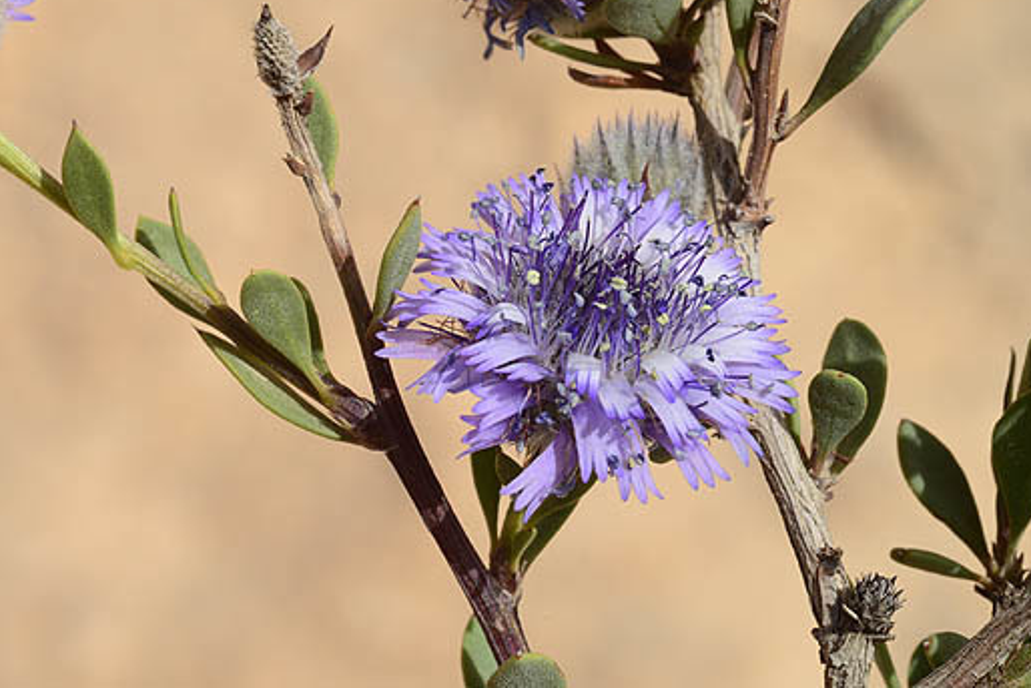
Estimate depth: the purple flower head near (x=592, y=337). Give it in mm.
108 mm
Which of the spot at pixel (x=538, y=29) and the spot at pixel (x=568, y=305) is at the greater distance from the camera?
the spot at pixel (x=538, y=29)
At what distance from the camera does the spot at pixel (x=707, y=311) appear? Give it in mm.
111 mm
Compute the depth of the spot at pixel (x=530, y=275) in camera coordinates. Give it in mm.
109 mm
